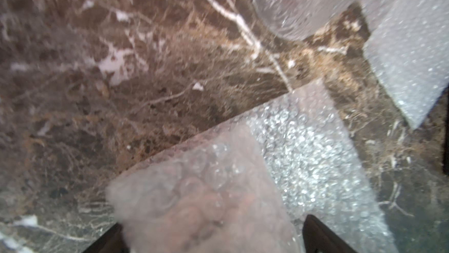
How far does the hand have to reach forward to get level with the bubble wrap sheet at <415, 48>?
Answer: 0.179 metres
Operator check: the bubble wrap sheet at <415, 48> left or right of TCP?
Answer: right
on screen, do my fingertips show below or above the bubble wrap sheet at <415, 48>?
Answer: below
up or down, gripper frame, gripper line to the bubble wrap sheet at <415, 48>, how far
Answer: 0.071 metres up
